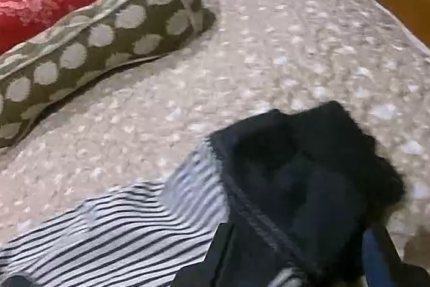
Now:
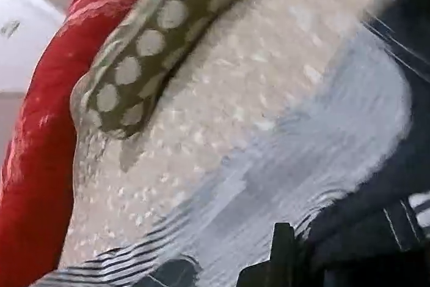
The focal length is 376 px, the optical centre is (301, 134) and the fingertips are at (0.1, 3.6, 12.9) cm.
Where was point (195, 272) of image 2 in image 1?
out of view
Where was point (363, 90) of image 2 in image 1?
[196, 196]
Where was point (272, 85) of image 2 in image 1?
[129, 160]
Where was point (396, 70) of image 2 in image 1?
[223, 191]
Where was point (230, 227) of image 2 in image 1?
[70, 267]
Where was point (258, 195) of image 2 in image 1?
[97, 249]
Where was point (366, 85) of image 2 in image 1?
[199, 193]
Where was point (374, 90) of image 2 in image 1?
[204, 200]
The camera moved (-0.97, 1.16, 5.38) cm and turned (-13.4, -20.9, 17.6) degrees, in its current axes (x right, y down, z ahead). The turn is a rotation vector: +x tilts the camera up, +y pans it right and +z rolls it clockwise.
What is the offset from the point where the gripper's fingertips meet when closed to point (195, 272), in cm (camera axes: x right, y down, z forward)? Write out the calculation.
In image 1: out of view, so can't triangulate
Depth ≈ 21.9 cm
Right of the camera ≈ -6.6 cm
Down from the camera ≈ 8.7 cm
Offset = (right, down, depth) − fingertips = (-6.6, 8.7, 21.9) − (0.1, 3.6, 12.9) = (-6.7, 5.1, 9.0) cm
Would the fingertips close on that exact spot? no
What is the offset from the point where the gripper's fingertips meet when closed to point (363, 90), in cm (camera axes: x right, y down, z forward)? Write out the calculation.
In image 1: (196, 196)
Lens distortion: too large to triangulate
Depth ≈ 18.7 cm
Right of the camera = (x − centre x) × depth / focal length = (363 − 301) × 18.7 / 376 = 3.1 cm
Down from the camera = (y − centre y) × depth / focal length = (90 − 134) × 18.7 / 376 = -2.2 cm
Offset = (right, down, depth) − fingertips = (3.1, -2.2, 18.7) − (0.1, 3.6, 12.9) = (3.0, -5.8, 5.8) cm
Would the fingertips close on that exact spot? no
